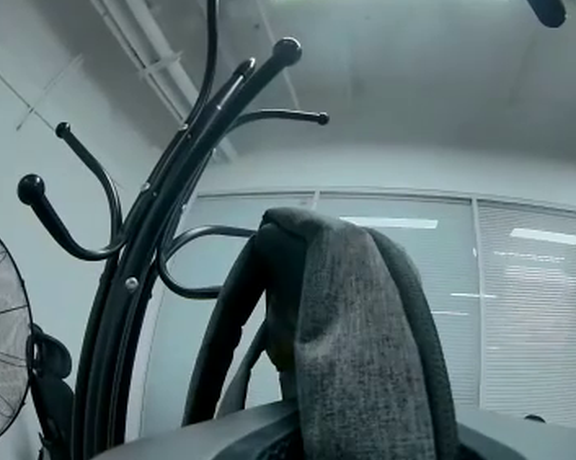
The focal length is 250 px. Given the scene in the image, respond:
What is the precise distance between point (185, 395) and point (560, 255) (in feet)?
8.381

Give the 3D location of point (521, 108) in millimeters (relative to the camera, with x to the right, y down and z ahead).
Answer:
(1927, -1211, 1499)

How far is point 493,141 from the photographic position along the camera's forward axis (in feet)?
4.899

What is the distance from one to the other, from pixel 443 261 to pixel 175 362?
5.925ft

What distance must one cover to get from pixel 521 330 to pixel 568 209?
1.000 m

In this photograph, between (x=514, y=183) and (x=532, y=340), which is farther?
(x=514, y=183)

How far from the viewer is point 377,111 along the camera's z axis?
77.18 inches

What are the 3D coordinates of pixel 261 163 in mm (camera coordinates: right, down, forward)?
(-220, -539, 2088)

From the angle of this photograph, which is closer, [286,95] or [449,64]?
[449,64]

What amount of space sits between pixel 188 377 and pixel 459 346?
1.623m

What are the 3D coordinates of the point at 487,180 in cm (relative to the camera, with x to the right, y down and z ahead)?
(133.1, -40.8, 135.6)

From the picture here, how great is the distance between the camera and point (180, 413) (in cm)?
131.1

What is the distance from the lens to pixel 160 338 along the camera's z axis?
63.58 inches

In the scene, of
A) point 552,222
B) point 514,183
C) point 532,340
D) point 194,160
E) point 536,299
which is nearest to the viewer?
point 194,160

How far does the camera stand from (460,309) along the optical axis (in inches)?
41.07

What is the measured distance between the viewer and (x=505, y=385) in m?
0.754

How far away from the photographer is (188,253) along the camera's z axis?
188.7 cm

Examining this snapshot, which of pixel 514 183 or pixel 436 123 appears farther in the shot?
pixel 436 123

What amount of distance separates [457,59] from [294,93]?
51.86 inches

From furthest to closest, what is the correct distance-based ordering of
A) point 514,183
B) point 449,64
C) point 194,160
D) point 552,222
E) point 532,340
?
point 449,64 → point 514,183 → point 552,222 → point 532,340 → point 194,160

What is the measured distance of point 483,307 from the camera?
3.263 feet

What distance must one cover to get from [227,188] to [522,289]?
219.7 cm

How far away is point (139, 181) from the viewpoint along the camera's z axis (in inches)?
74.27
